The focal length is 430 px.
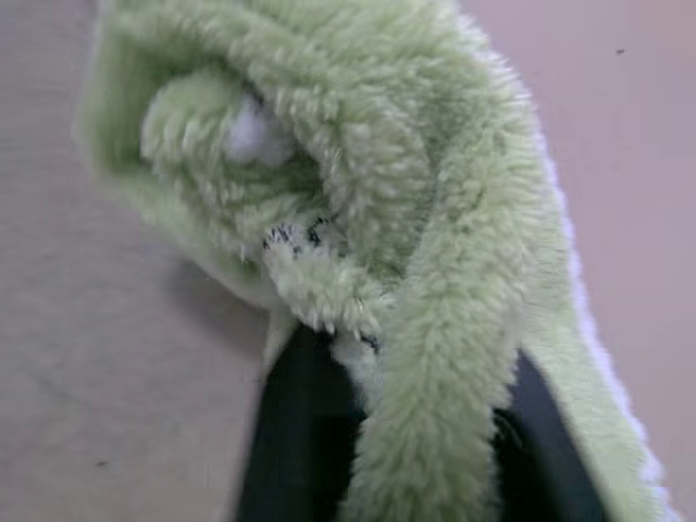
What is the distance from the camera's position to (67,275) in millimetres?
111

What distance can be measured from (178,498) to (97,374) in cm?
3.6

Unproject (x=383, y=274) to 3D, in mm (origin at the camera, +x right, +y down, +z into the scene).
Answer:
(6, 2, 68)

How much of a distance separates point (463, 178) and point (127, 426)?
0.096 m

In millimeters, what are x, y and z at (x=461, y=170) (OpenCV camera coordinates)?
(17, -13, 63)

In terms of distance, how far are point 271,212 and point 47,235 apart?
8.1cm

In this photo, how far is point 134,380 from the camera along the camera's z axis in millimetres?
107

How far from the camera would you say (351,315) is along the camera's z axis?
6.4 centimetres

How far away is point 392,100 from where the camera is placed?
61 mm

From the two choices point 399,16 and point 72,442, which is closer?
point 399,16

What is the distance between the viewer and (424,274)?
63 mm

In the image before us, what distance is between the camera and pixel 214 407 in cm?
11.0

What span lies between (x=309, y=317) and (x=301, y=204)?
0.061 feet

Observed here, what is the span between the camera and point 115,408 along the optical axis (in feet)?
0.339

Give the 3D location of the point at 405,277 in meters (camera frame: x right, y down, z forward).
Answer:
(0.009, 0.003, 0.066)

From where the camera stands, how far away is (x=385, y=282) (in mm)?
67

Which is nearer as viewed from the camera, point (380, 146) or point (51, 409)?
point (380, 146)

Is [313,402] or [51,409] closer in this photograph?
[313,402]

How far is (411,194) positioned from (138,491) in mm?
92

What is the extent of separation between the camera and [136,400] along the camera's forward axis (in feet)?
0.345
